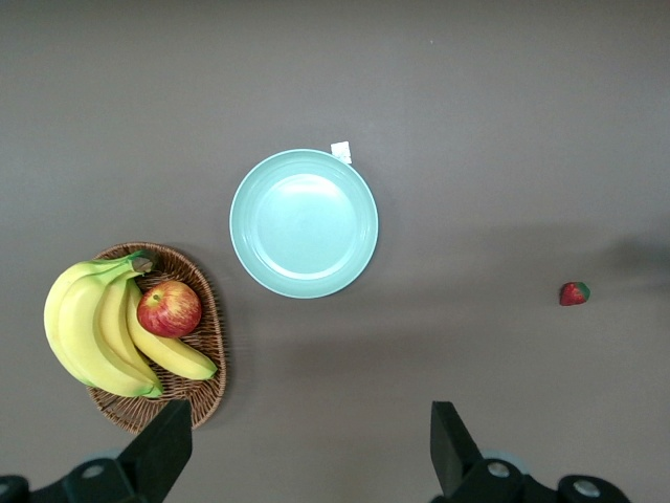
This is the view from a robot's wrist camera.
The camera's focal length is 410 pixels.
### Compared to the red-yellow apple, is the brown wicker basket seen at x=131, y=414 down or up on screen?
down

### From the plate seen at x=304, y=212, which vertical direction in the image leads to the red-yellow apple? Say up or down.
down

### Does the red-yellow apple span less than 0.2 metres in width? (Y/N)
Y

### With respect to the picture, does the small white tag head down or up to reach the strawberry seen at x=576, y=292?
down

